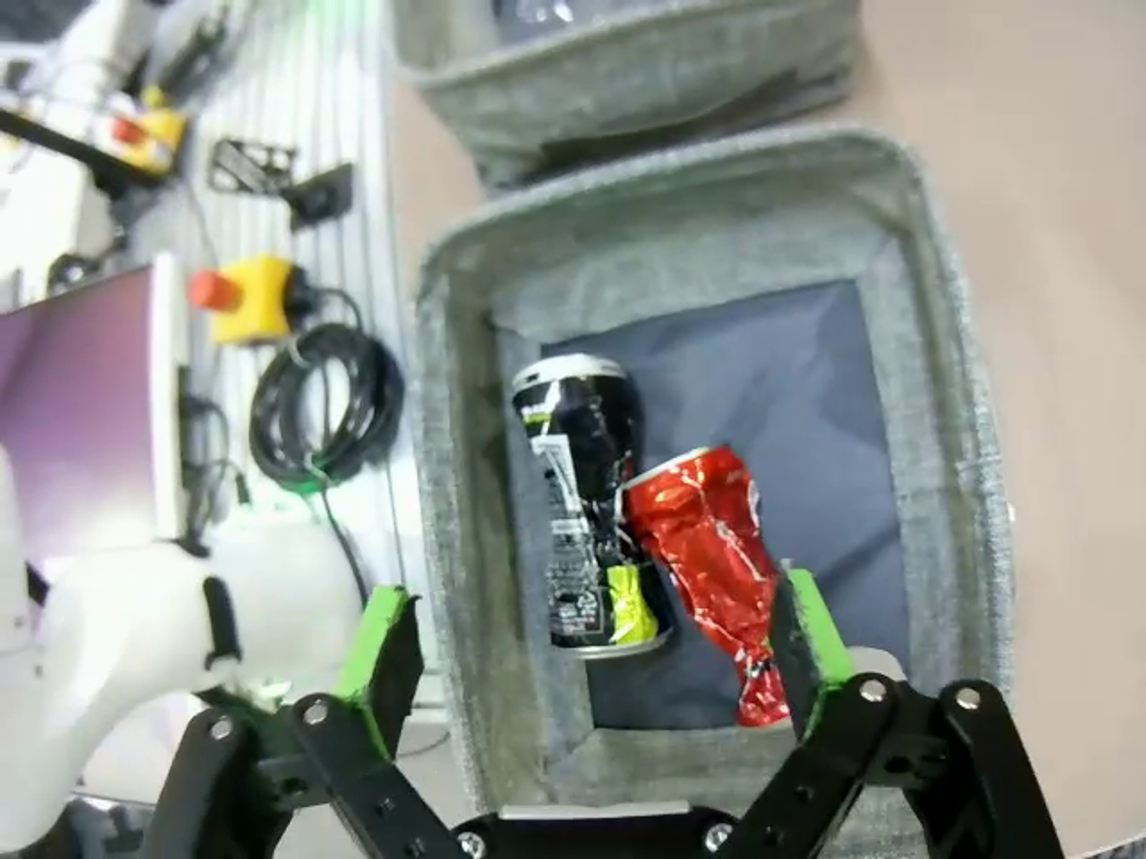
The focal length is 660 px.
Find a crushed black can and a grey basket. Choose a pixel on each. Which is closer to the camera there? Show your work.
Crushed black can: at (575, 401), depth ≈ 27.5 cm
Grey basket: at (677, 70), depth ≈ 24.9 cm
Depths: 24.9 < 27.5
Answer: grey basket
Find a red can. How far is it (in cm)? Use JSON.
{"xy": [690, 509], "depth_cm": 25.6}
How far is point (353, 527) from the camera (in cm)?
52.3
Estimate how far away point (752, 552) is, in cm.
25.4
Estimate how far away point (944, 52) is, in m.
0.271
